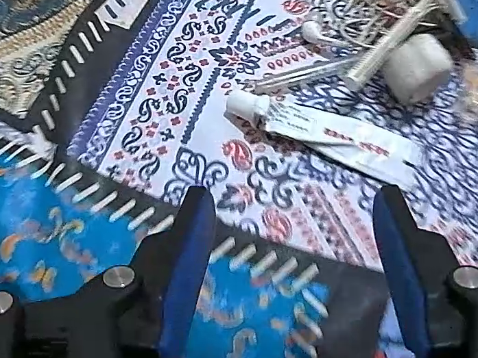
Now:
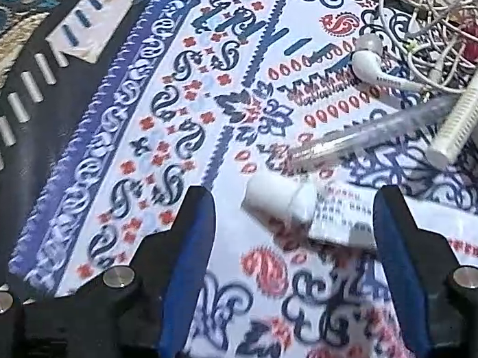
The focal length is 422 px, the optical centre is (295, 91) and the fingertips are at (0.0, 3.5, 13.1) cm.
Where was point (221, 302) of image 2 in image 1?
[208, 172]
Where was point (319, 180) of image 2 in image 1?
[275, 100]
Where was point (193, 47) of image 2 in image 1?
[195, 20]
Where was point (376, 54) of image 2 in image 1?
[318, 24]
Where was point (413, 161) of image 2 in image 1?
[342, 94]
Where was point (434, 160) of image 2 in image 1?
[356, 94]
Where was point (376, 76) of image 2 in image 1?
[317, 38]
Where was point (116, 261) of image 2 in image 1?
[140, 150]
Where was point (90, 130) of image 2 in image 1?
[126, 69]
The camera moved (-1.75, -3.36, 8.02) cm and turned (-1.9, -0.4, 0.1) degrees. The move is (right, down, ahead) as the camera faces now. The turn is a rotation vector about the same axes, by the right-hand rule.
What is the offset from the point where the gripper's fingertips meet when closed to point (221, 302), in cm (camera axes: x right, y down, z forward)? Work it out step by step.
Match in image 1: (208, 172)
Lens distortion: too large to triangulate
Depth by eye ~ 12.0 cm
Right of the camera ~ -2.3 cm
Down from the camera ~ 6.7 cm
Offset = (right, down, depth) - fingertips = (-2.3, 6.7, 12.0) - (0.0, 3.5, 13.1) = (-2.3, 3.2, -1.1) cm
Between the fingers? no
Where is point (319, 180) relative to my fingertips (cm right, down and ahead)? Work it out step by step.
Match in image 1: (275, 100)
Lens distortion: small
Corrected for the turn = (275, 100) rotated by (1.9, 0.4, -0.1) degrees = (278, 86)
Disparity in y = 86 - 180 = -94 px
Pixels from centre = 86 - 91 = -5 px
Depth = (focal length * move down - pixels from centre * move ahead) / disparity = (422 * (-3.36) - (-5) * 8.02) / (-94) = (-1417.92 - (-40.1)) / (-94) = -1377.82 / (-94) = 14.7 cm
Right of the camera = (x - centre x) * depth / focal length = (319 - 295) * 14.7 / 422 = 0.8 cm
Down from the camera = (y - centre y) * depth / focal length = (180 - 91) * 14.7 / 422 = 3.1 cm
Offset = (right, down, depth) - fingertips = (0.8, 3.1, 14.7) - (0.0, 3.5, 13.1) = (0.8, -0.4, 1.6) cm
Between the fingers? no
